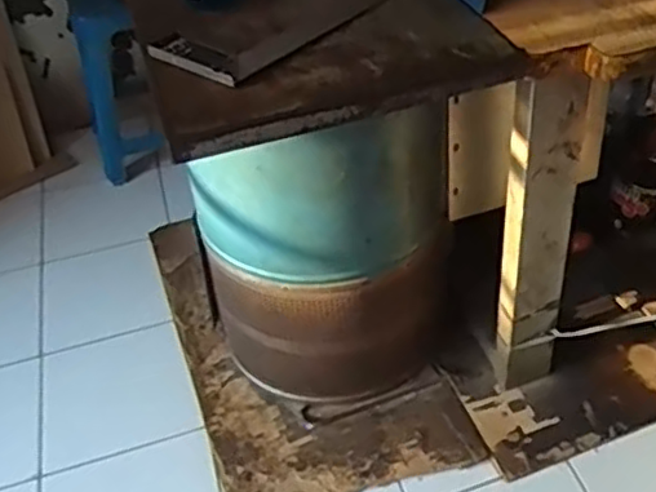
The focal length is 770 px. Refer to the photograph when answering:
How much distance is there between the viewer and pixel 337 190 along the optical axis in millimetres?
1149

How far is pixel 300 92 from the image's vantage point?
28.02 inches

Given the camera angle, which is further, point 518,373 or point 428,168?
point 518,373

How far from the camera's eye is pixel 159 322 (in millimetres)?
1718

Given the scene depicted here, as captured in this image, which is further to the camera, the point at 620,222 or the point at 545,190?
the point at 620,222

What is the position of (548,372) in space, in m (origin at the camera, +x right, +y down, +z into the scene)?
(0.440, 0.251, 1.504)

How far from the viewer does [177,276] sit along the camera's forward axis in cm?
178.7

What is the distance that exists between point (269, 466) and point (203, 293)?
456mm

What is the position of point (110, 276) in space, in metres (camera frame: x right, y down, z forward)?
(-0.488, 0.067, 1.835)

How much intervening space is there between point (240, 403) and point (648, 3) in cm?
104.7

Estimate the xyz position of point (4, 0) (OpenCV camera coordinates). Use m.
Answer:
(-0.786, -0.608, 1.967)

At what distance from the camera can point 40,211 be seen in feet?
6.622

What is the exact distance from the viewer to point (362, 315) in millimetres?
1350

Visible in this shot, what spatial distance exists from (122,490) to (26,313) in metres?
0.522

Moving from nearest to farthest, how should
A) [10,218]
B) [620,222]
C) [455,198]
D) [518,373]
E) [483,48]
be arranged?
1. [483,48]
2. [455,198]
3. [518,373]
4. [620,222]
5. [10,218]

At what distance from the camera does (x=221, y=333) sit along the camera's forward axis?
1.633 meters

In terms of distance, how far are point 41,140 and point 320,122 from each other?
6.000 feet

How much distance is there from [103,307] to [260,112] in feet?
3.863

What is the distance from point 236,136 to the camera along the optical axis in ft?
2.244

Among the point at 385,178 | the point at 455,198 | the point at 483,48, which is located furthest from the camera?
the point at 455,198

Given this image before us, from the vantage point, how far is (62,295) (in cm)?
179.5

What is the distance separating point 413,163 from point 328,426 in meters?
0.552

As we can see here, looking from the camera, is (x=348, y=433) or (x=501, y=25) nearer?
(x=501, y=25)
